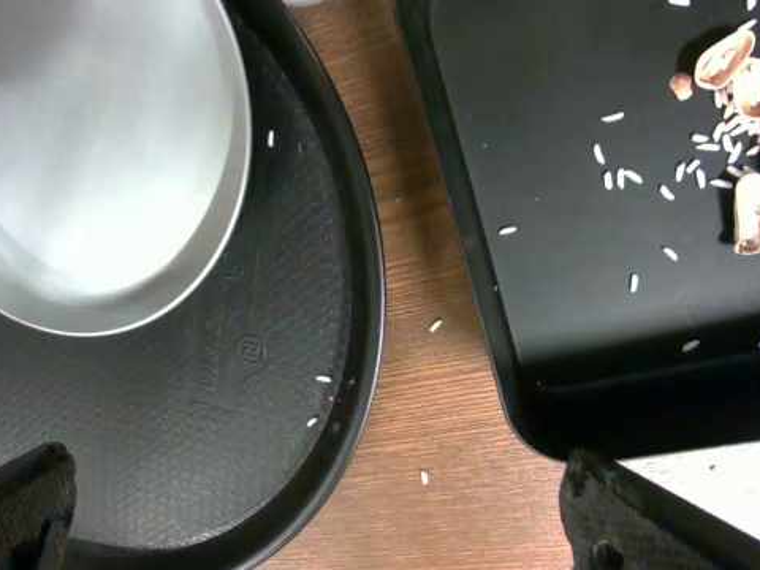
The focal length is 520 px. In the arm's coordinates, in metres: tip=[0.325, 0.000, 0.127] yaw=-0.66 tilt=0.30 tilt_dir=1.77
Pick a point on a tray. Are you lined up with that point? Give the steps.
Tray: at (529, 65)
Where the gripper would land: (384, 306)
Gap right in the picture: about 0.048 m
Gap up in the picture: about 0.090 m
Picture right, in the arm's axes = (cos(yaw), sin(yaw)) = (cos(-0.66), sin(-0.66)) = (0.790, -0.613)
Picture up, in the arm's axes = (-sin(yaw), cos(yaw)) = (0.613, 0.790)
Move = gap right * picture right + gap up * picture up = 0.048 * (0.790, -0.613) + 0.090 * (0.613, 0.790) = (0.093, 0.042) m
Target = tip + move = (0.325, 0.000) + (0.093, 0.042) = (0.418, 0.042) m
Length of the move = sqrt(0.093^2 + 0.042^2) = 0.102 m
Lined up (within 0.02 m)? 0.102 >= 0.02, so no
